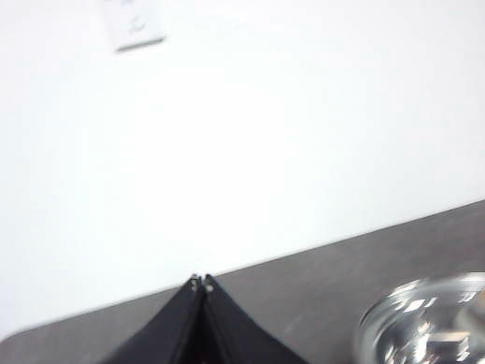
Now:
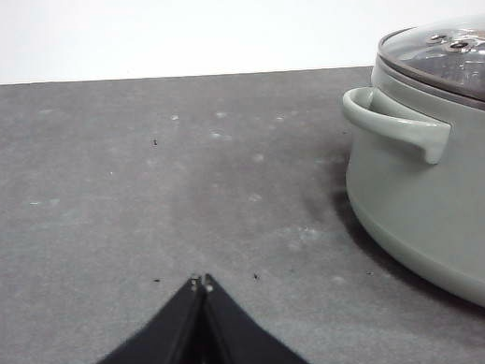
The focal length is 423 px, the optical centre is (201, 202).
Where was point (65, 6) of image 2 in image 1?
[88, 253]
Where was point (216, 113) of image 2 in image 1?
hidden
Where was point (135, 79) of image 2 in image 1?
[154, 292]
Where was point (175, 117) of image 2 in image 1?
hidden
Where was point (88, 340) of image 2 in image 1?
out of view
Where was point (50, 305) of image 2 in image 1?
out of view
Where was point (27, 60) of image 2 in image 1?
[62, 301]
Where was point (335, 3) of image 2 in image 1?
[306, 196]
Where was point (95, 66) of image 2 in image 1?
[119, 291]
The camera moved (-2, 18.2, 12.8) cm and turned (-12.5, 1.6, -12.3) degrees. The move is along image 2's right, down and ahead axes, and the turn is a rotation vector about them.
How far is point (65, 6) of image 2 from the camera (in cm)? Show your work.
In image 1: (88, 253)
Lens distortion: small
Corrected for the turn = (88, 253) rotated by (12.5, -1.6, 12.3) degrees = (76, 134)
Disparity in y = 134 − 6 = 128 px
Pixels from centre = 134 − 202 = -68 px
Depth = (focal length × move down − pixels from centre × move ahead) / disparity = (423 × 18.2 − (-68) × 12.8) / 128 = (7698.6 − (-870.4)) / 128 = 8569 / 128 = 66.9 cm
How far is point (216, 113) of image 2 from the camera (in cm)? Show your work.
In image 1: hidden, so can't triangulate
Depth ≈ 58.6 cm
